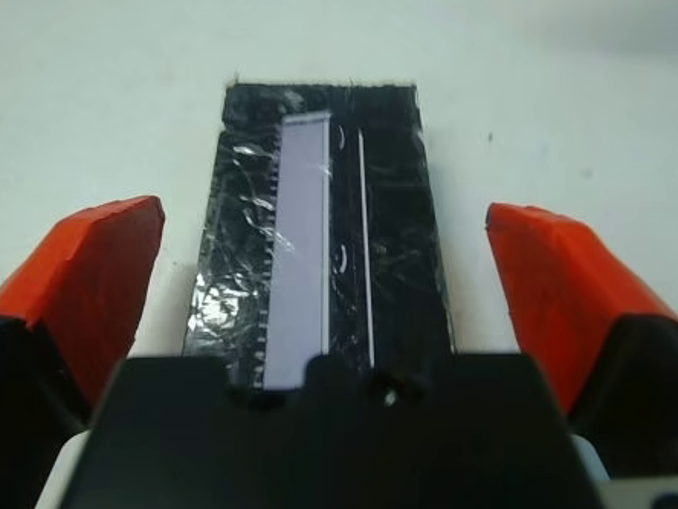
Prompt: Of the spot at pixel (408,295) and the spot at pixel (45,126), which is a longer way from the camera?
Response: the spot at pixel (45,126)

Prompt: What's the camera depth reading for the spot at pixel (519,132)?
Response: 16.4 centimeters

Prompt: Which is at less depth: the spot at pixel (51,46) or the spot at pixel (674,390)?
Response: the spot at pixel (674,390)

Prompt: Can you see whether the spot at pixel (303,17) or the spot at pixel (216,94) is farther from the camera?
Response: the spot at pixel (303,17)

